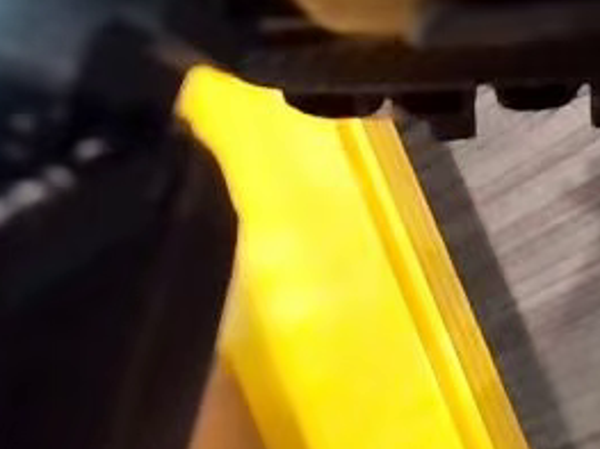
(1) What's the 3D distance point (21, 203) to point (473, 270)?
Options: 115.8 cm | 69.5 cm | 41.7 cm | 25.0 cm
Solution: 69.5 cm
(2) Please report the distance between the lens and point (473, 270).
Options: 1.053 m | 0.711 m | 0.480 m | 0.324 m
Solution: 0.711 m
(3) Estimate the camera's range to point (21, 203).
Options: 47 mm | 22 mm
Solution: 47 mm
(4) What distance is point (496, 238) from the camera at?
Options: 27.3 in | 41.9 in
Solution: 27.3 in
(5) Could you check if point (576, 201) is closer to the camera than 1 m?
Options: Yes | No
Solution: Yes
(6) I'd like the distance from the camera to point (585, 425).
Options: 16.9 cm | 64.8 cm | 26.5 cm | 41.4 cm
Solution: 64.8 cm
